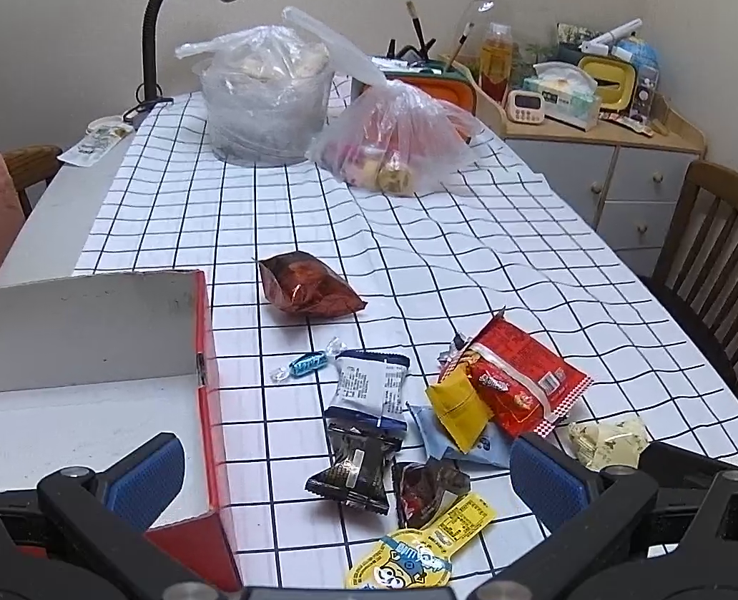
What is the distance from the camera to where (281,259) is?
1.609 feet

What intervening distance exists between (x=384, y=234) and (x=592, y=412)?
1.091 ft

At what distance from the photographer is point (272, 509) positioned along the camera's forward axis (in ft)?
1.150

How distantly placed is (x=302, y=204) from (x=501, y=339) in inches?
14.60

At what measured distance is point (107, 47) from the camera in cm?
94.8

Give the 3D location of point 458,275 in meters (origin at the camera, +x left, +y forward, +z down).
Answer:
(-0.099, 0.589, -0.027)

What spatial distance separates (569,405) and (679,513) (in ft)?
1.119

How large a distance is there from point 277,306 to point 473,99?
51.4 centimetres

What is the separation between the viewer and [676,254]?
1179 millimetres

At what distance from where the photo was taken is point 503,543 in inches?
13.39

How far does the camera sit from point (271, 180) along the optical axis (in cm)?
75.9

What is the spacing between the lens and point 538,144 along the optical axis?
0.979m

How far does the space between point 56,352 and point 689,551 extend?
45.2 centimetres

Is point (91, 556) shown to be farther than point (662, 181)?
No

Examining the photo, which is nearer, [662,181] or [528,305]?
[528,305]

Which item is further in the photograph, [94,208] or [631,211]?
[631,211]

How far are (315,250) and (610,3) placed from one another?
1130mm

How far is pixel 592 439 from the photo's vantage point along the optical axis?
0.381 meters

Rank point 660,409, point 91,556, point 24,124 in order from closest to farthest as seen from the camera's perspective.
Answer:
point 91,556
point 660,409
point 24,124

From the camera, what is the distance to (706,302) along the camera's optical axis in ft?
3.591

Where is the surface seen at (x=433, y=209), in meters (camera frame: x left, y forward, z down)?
(-0.089, 0.722, -0.124)

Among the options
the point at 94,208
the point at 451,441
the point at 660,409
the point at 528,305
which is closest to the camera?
the point at 451,441

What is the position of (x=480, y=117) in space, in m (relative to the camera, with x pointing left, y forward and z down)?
(-0.224, 1.005, -0.362)
